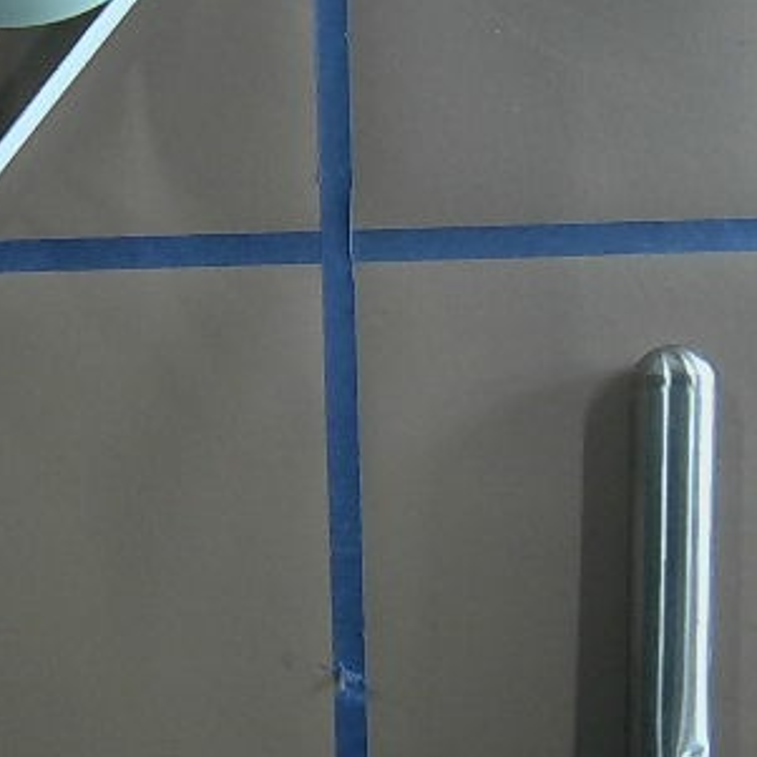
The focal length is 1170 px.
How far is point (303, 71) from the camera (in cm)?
34.8
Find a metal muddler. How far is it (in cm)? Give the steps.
Location: (670, 574)
Edge pixels: (628, 662), (706, 663)
Size in pixels = √((706 - 628)² + (663 - 662)²) = 78 px
True size ≈ 2.3 cm
Distance = focal length · true size / size in pixels = 1170 · 2.3 / 78 = 34.5 cm
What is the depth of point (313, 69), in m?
0.35
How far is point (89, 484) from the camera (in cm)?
35.3
